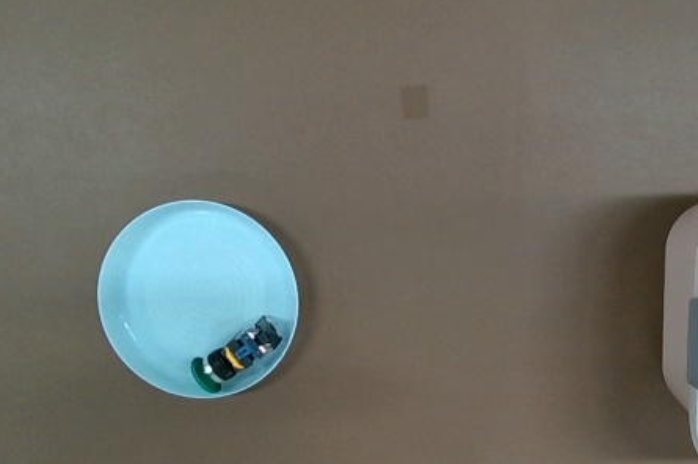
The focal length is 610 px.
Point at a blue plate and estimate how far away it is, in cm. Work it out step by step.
Location: (193, 271)
Endpoints: (98, 299), (297, 299)
Span in the image = 297 - 98 = 199 px
True span ≈ 18.4 cm
Distance from the camera = focal length · true span / span in the image = 610 · 18.4 / 199 = 56.4 cm
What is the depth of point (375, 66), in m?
0.544
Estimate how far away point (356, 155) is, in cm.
55.5
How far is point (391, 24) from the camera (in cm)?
53.9
